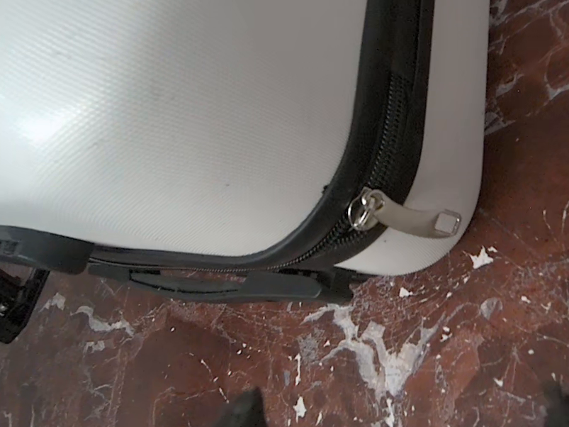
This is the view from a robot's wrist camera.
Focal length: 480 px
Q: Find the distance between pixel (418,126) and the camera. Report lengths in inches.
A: That's 6.9 in.
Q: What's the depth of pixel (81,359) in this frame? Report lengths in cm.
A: Pixel (81,359) sits about 52.2 cm away.
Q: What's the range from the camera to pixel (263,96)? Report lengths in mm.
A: Approximately 137 mm.
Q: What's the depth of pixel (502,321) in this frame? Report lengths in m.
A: 0.227 m.
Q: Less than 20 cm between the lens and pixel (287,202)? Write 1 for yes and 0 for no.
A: 1
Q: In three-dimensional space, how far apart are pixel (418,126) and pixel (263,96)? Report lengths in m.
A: My estimate is 0.067 m.
